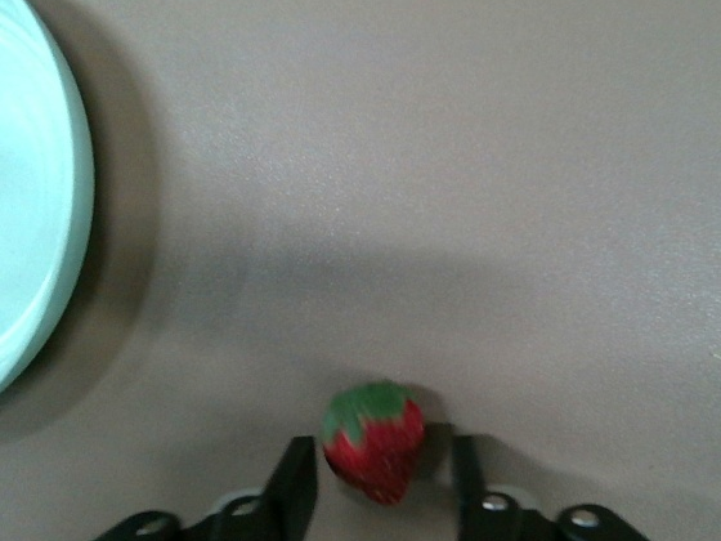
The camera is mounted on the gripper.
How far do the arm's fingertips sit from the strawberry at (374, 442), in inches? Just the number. 1.0
